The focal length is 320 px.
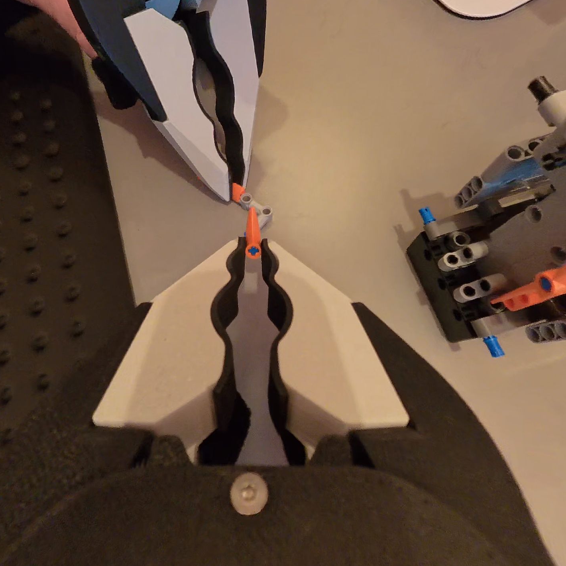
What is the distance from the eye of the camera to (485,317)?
0.151 m

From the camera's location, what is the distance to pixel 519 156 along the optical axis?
13.0cm

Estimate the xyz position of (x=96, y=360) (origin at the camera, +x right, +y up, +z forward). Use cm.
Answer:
(-4.5, -1.8, 7.3)

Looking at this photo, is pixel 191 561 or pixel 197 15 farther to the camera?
pixel 197 15

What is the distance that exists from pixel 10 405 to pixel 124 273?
92 millimetres

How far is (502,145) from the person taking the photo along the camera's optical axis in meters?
0.210

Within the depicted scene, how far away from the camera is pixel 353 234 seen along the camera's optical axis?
0.657 ft

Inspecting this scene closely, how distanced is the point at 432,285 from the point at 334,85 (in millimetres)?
159

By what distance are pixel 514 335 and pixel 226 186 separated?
0.176 m

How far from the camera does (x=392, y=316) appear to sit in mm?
186

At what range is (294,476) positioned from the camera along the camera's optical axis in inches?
2.08

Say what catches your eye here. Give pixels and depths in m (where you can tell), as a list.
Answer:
- black studded strip (28, 220): 0.192 m
- grey connector (258, 207)

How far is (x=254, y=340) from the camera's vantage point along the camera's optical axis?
18.6 cm

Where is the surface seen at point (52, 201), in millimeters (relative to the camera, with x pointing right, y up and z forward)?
(-151, 53, 194)

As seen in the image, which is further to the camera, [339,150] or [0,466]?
[339,150]

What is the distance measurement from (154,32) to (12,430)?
206 mm

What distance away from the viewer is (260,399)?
17.7 centimetres

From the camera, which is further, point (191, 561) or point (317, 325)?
point (317, 325)
